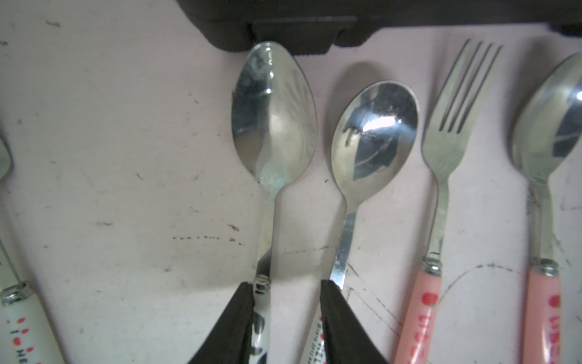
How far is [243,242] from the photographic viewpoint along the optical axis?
0.333 feet

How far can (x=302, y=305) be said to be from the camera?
0.353ft

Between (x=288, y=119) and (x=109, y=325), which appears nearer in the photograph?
(x=288, y=119)

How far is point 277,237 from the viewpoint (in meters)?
0.102

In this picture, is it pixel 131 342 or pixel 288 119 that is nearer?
pixel 288 119

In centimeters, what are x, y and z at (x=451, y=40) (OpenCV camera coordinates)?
(7.6, -6.0, 9.4)

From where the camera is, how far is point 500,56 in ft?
0.313

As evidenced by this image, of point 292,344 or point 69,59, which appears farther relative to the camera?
point 292,344

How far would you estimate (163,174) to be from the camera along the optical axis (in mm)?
95

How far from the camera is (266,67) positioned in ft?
0.248

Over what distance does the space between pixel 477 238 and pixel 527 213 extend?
0.029 m

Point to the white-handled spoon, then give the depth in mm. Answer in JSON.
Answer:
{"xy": [374, 132], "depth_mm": 88}

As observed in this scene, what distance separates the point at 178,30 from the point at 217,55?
18 mm

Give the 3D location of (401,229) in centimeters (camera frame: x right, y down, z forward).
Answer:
(5.9, 2.5, 10.5)

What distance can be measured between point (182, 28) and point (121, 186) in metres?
0.072

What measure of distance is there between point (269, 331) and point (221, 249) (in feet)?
0.145

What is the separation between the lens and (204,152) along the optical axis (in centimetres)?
9.5

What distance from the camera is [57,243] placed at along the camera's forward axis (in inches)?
3.79
